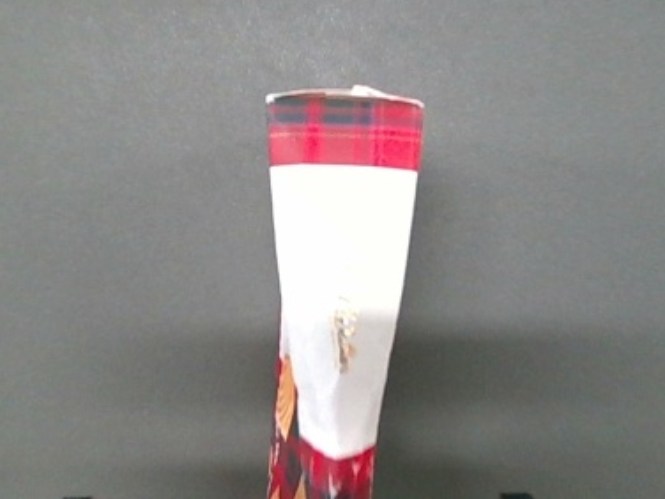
From the lens, the point at (156, 423) is about 290 millimeters away.
Straight-line distance, the point at (34, 191) to the point at (107, 57): 63 millimeters.
The scene depth at the point at (107, 57) is 283 millimeters.
A straight line from the point at (165, 400) to the point at (639, 11) would be 249 millimeters long.
Measured point to point, the point at (565, 11) and the point at (156, 423) are 237 millimeters apart.
